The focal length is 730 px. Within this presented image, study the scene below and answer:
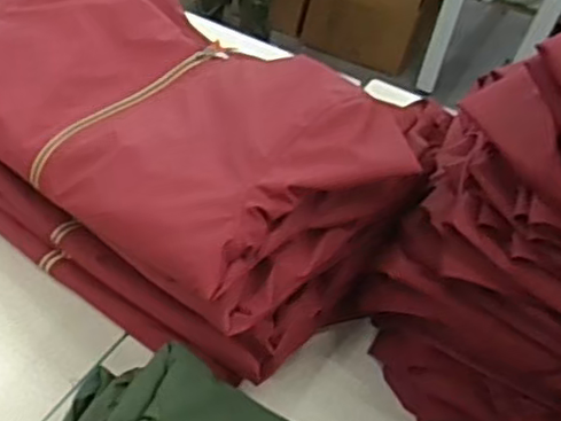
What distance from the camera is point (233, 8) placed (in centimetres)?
259.8

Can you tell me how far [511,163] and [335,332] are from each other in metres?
0.294

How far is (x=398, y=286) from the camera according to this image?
82.2 centimetres

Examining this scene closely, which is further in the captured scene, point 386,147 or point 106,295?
point 106,295

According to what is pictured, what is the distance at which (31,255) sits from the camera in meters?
0.893

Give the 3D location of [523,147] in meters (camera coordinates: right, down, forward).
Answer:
(0.222, -0.056, 0.748)

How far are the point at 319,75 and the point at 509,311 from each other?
12.61 inches

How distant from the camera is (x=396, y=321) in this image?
2.776 feet

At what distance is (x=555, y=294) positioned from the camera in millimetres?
727

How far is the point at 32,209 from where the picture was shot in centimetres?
88.9

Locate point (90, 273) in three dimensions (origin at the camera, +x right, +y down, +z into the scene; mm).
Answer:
(-227, 75, 848)

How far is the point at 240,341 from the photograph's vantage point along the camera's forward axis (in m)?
0.757

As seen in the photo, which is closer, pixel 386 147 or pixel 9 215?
pixel 386 147

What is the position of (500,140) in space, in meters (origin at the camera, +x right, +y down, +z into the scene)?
(0.207, -0.065, 0.767)

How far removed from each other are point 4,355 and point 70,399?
112 millimetres

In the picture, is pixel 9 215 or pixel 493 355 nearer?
pixel 493 355

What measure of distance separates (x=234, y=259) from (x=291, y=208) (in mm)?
75

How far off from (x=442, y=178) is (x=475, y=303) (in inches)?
6.21

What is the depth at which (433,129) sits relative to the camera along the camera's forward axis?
3.200 feet

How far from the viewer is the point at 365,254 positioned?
2.787ft

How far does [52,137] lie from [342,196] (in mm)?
322
